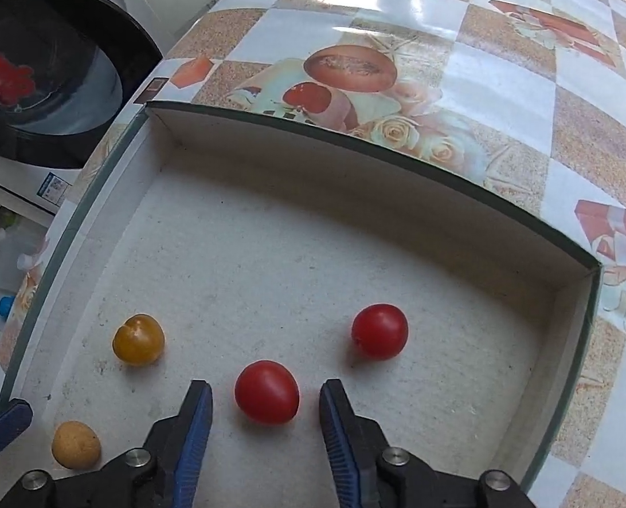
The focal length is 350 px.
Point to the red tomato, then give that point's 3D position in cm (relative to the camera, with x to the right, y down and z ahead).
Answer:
(266, 391), at (-1.5, 4.4, 10.7)

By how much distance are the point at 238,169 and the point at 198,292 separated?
0.063 metres

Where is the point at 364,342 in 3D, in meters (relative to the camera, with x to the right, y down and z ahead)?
(0.018, 0.029, 0.115)

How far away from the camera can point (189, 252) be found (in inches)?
6.09

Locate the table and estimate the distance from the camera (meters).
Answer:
[474, 55], 0.171 meters

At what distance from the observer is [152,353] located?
0.421 ft

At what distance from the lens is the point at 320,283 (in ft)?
0.458

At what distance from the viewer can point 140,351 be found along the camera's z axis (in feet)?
0.411

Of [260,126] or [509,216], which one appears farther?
[260,126]

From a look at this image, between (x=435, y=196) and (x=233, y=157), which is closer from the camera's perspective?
(x=435, y=196)

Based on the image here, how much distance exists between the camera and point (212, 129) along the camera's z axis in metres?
0.152

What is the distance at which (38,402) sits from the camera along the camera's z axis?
0.454 feet

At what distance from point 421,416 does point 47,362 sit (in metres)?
0.183

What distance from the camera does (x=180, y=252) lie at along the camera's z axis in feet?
0.511

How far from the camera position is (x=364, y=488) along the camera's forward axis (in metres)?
0.066

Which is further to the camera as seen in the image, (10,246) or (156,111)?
(10,246)

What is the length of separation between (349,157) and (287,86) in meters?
0.083

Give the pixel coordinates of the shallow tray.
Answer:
(577, 307)

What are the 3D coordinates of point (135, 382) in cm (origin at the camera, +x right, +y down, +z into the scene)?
(-8.0, 5.8, 13.8)

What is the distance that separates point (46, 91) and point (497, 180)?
0.803 metres
